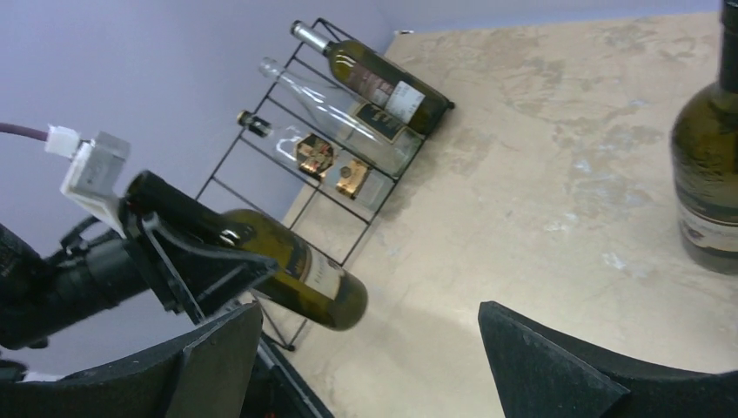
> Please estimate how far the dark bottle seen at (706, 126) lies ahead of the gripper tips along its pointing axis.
11.8 cm in the pointing direction.
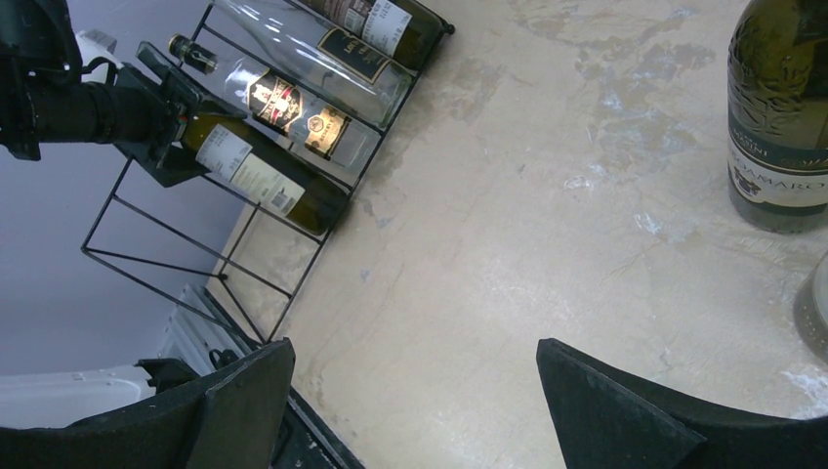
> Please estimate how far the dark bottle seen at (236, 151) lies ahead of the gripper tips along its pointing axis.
36.5 cm in the pointing direction.
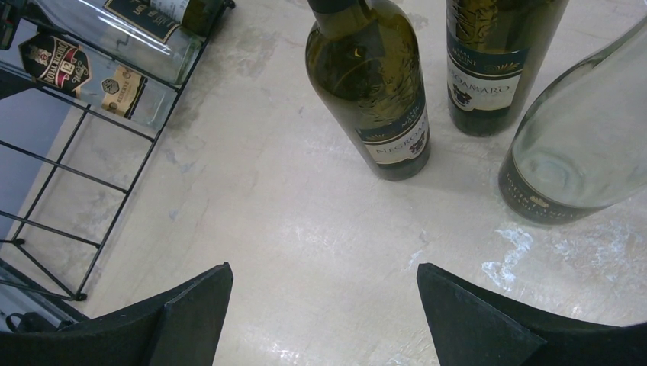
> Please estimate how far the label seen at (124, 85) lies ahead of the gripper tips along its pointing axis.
34.4 cm in the pointing direction.
